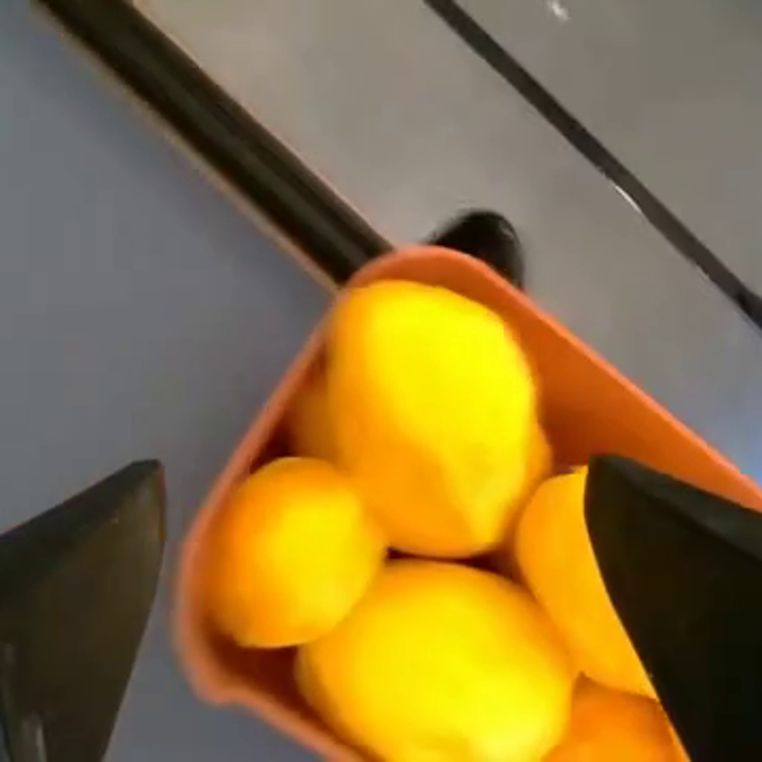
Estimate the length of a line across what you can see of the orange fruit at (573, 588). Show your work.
Real size ≈ 6.4 cm
Opposite edges: (541, 485), (603, 685)
Apparent size = √((603 − 541)² + (685 − 485)²) = 209 px
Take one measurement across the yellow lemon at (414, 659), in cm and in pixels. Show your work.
Real size ≈ 8.3 cm
Opposite edges: (299, 656), (570, 664)
Apparent size = √((570 − 299)² + (664 − 656)²) = 271 px
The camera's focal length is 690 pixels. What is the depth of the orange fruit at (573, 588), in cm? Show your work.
Distance = focal length × real size / apparent size = 690 × 6.4 / 209 = 21.1 cm
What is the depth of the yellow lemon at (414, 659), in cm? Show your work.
Distance = focal length × real size / apparent size = 690 × 8.3 / 271 = 21.1 cm
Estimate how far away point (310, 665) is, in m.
0.198
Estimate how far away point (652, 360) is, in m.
1.513
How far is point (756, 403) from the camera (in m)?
1.606
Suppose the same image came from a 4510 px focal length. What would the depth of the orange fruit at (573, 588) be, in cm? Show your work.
Distance = focal length × real size / apparent size = 4510 × 6.4 / 209 = 138.1 cm
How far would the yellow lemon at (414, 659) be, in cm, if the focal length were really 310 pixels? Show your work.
Distance = focal length × real size / apparent size = 310 × 8.3 / 271 = 9.5 cm
